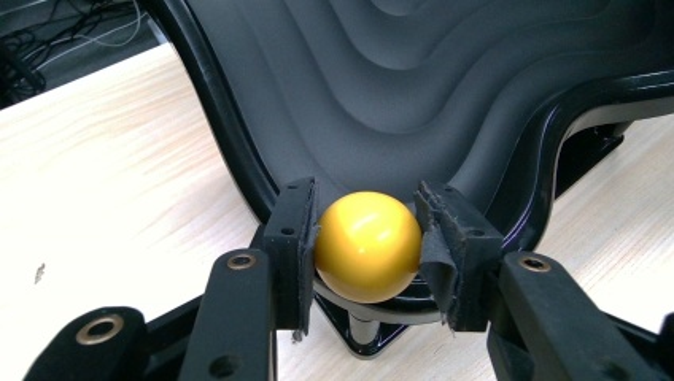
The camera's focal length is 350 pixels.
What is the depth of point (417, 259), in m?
0.094
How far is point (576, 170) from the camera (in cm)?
26.0
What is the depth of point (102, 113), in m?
0.339
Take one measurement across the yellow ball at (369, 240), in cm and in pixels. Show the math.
True size ≈ 3.1 cm
Endpoints: (359, 302), (377, 193)
Size in pixels = √((377 − 359)² + (302 − 193)²) = 110 px
